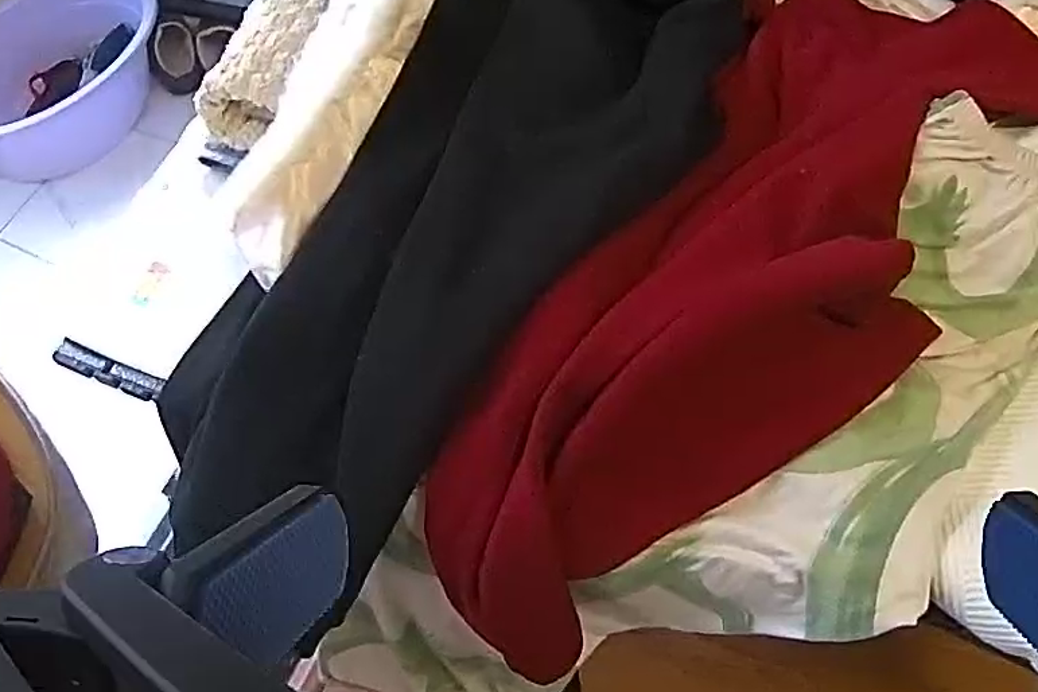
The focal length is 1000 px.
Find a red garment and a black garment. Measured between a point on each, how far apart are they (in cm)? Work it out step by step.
Red garment: at (737, 322), depth ≈ 55.6 cm
Black garment: at (549, 102), depth ≈ 68.0 cm
Offset in the image plane ≈ 18.5 cm
Depth offset = 68.0 − 55.6 = 12.4 cm
Straight-line distance = √(offset in the image plane² + depth offset²) = √(18.5² + 12.4²) = 22.3 cm
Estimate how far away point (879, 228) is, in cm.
61.9
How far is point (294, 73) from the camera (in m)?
0.671
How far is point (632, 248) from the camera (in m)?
0.598
